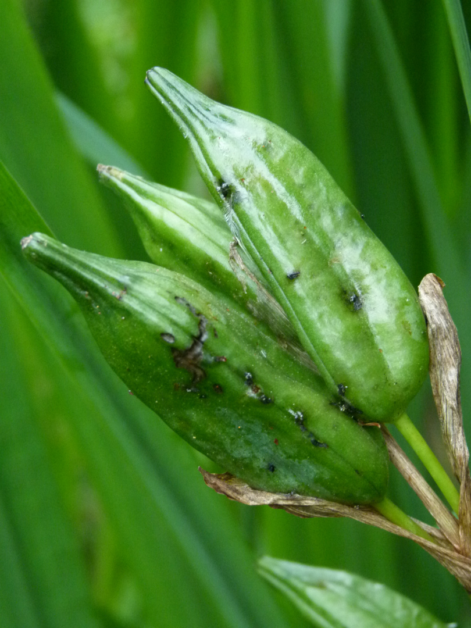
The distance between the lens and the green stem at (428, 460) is 4.7in.
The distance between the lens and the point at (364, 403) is 4.7in.
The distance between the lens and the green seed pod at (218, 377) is 4.5in.
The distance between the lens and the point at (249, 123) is 4.8in.
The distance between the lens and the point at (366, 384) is 4.7in.
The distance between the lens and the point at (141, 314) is 4.5in.
